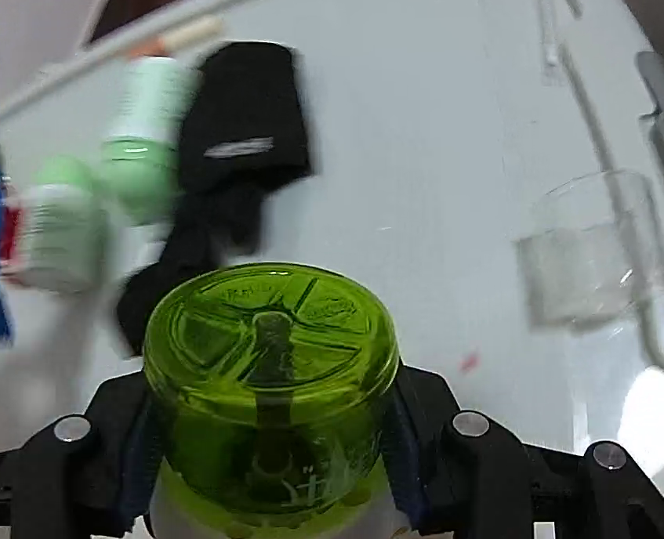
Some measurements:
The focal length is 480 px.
The surface at <618, 420> is at a depth of 14.5 cm.
The surface at <436, 207> appears at a camera distance of 20.1 cm.
Relative to the camera, the surface at <115, 148> sits at a depth of 23.7 cm.
The camera is separated from the surface at <486, 370> by 17.1 cm.
From the lens, the surface at <68, 347> is about 25.3 cm away.
From the surface at <486, 370> to the surface at <68, 347> it is 22.7 cm.
Out of the surface at <434, 483> and the surface at <404, 147>, closest to the camera is the surface at <434, 483>.
